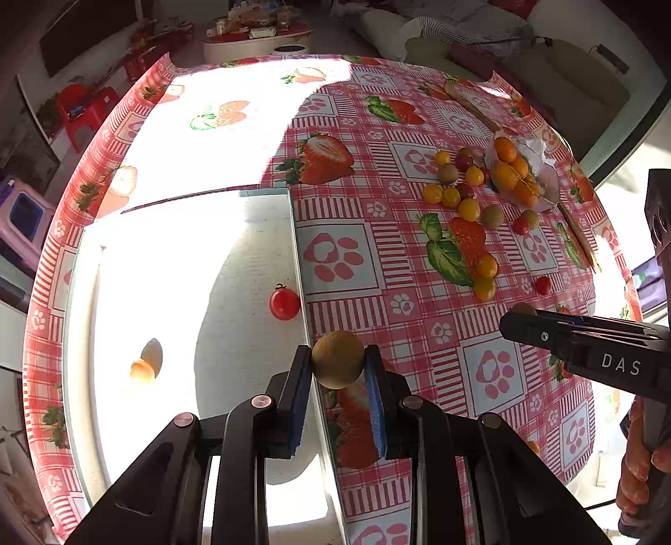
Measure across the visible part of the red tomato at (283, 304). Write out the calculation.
Physical span ~ 2.2 cm
Edges: (277, 318), (292, 289)
Span in pixels = sqrt((292 - 277)**2 + (318 - 289)**2) = 33 px
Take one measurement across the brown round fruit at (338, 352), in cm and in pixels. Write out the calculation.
Physical span ~ 2.7 cm
Edges: (338, 330), (338, 389)
Span in pixels = 389 - 330 = 59 px
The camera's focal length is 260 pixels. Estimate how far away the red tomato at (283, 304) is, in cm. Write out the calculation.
Depth = focal length * physical span / span in pixels = 260 * 2.2 / 33 = 17.3 cm
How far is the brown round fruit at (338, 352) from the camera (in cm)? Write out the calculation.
Depth = focal length * physical span / span in pixels = 260 * 2.7 / 59 = 11.9 cm
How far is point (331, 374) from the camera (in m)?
0.109
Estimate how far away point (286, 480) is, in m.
0.139
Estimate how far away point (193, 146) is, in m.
0.243
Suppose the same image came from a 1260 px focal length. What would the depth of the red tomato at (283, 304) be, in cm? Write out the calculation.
Depth = focal length * physical span / span in pixels = 1260 * 2.2 / 33 = 84.0 cm
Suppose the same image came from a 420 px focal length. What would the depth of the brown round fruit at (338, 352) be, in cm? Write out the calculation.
Depth = focal length * physical span / span in pixels = 420 * 2.7 / 59 = 19.2 cm
